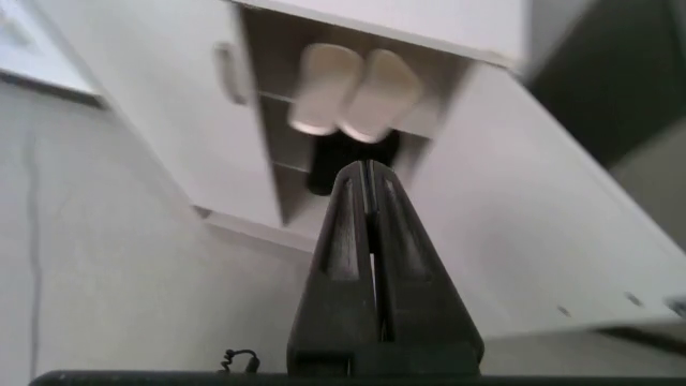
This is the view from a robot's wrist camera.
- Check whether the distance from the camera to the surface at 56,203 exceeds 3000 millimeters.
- no
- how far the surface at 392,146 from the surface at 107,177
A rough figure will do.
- 976 millimeters
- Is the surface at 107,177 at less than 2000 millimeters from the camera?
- yes
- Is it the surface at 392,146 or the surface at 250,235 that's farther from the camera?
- the surface at 250,235
